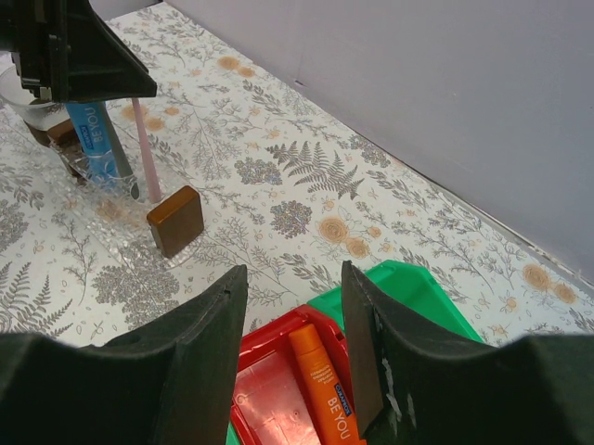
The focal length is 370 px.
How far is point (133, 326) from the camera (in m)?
0.392
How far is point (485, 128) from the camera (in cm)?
49.6
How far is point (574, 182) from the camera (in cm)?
46.7
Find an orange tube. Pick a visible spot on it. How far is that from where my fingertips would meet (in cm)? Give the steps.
Where the fingertips would meet: at (293, 273), depth ≈ 14.9 cm
Orange tube: at (335, 414), depth ≈ 34.2 cm
Ahead = object depth − fingertip depth = 34.2 − 14.9 = 19.3 cm
Right of the fingertips ≈ 3.7 cm
Down from the fingertips ≈ 15.9 cm
Total distance = √(ahead² + right² + down²) = √(19.3² + 3.7² + 15.9²) = 25.3 cm
